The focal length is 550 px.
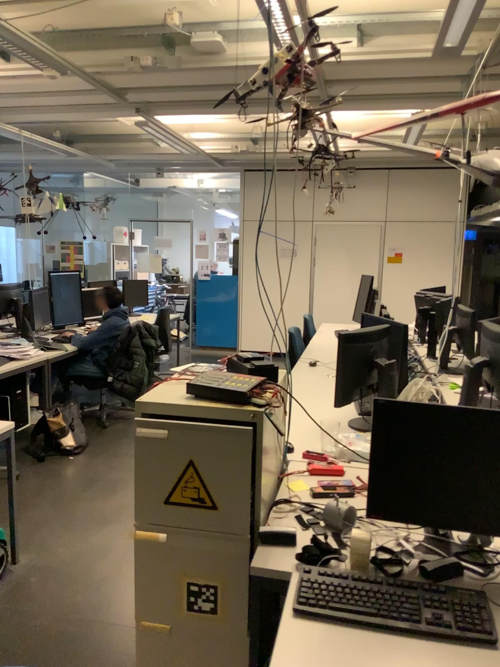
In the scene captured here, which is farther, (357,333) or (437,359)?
(437,359)

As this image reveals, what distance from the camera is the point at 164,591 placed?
1.74 meters

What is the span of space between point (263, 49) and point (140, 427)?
9.70 ft

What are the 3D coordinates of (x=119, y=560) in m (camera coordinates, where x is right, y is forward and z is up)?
(-0.65, 2.79, -1.18)

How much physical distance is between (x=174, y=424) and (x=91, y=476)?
245cm

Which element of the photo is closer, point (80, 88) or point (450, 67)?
point (450, 67)

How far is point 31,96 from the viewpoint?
441cm

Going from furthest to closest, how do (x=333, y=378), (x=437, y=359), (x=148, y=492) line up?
(x=437, y=359) > (x=333, y=378) > (x=148, y=492)

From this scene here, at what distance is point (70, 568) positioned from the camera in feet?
8.92

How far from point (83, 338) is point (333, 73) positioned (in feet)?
9.69

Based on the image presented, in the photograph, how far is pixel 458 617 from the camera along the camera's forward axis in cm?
126

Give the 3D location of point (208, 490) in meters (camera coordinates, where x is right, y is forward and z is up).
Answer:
(-0.12, 1.65, -0.49)

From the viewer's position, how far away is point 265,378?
6.53 ft

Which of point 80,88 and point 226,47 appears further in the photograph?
point 80,88

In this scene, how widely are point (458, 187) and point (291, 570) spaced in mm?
2698

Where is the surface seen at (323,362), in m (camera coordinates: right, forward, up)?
(0.35, 2.58, -0.17)

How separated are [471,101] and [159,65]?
2.75 meters

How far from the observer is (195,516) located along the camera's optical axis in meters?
1.67

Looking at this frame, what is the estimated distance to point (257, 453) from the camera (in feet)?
5.62

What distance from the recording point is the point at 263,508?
181 cm

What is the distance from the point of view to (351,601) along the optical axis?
1.31 metres

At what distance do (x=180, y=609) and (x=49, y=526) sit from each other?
1.67 meters

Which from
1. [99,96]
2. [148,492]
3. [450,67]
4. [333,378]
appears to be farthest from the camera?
[99,96]
